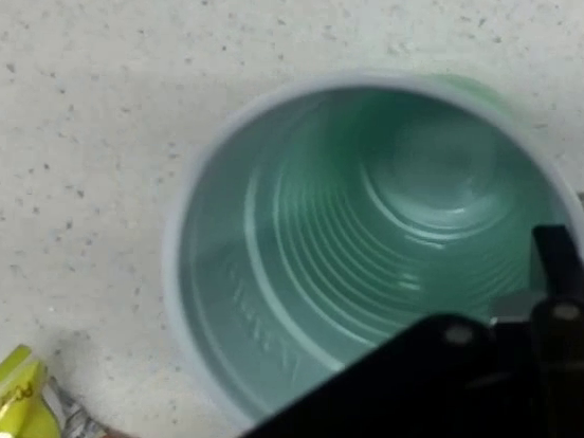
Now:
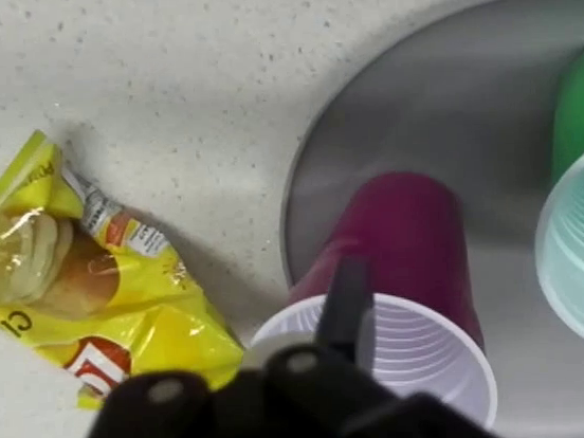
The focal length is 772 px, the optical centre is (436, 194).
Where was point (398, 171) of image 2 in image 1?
hidden
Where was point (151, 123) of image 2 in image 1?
[155, 337]
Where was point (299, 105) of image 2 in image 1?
hidden
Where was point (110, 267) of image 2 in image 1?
out of view
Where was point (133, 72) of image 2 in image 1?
[143, 279]
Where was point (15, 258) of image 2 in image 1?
out of view
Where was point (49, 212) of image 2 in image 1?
out of view
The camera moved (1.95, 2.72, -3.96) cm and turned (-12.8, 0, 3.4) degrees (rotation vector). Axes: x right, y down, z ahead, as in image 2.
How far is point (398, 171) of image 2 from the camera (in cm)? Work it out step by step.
In image 1: hidden, so can't triangulate
Depth ≈ 36.5 cm
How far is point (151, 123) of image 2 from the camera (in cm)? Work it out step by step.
In image 1: (155, 337)
Lens distortion: small
Corrected for the turn = (155, 337) rotated by (12.8, 0, -3.4) degrees = (164, 179)
Shift in y = 179 - 123 = 56 px
Pixels from centre = 179 - 194 = -15 px
Depth = (focal length * move down - pixels from centre * move ahead) / shift = (772 * 2.72 - (-15) * (-3.96)) / 56 = (2099.84 - 59.4) / 56 = 2040.44 / 56 = 36.4 cm
